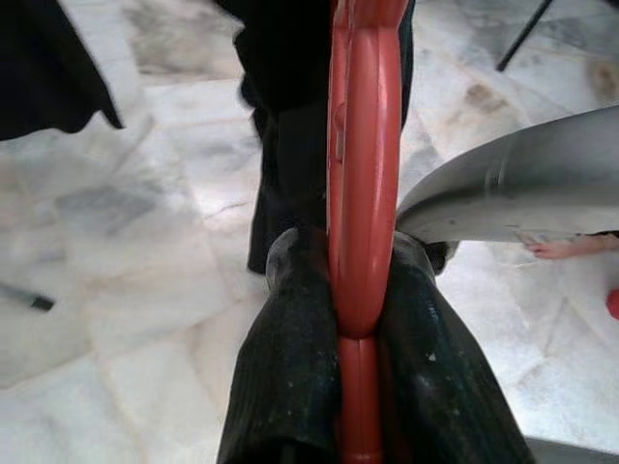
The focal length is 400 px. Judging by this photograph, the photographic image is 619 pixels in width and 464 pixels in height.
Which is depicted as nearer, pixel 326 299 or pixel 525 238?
pixel 326 299

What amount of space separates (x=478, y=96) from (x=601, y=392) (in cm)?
83.2

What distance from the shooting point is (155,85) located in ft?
3.14

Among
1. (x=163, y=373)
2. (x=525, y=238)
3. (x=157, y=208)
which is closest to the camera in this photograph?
(x=525, y=238)

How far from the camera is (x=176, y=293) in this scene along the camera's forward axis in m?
0.81

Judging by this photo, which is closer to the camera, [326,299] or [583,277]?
[326,299]

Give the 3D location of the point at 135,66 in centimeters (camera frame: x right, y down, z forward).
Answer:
(-43.3, -40.0, 96.6)

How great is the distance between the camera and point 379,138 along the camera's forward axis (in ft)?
0.20

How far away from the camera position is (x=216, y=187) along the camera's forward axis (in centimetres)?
89.5

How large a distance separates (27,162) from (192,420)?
2.144ft

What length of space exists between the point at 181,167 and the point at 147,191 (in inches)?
3.61

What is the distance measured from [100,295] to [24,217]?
23.8 centimetres

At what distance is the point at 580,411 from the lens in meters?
0.85

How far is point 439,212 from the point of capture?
12.16 inches

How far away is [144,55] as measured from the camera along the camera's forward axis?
3.215ft

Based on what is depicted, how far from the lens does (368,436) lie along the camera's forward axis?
62 millimetres

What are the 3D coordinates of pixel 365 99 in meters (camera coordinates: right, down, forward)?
(0.008, -0.020, 0.062)

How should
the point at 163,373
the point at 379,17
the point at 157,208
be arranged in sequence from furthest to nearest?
the point at 157,208, the point at 163,373, the point at 379,17

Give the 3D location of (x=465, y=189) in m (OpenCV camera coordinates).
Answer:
(0.110, -0.028, 0.283)

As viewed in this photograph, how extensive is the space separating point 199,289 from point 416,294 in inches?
31.74

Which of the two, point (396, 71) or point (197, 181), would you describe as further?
point (197, 181)

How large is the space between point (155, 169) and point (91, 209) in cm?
15.8

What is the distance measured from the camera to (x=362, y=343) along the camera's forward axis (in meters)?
0.07
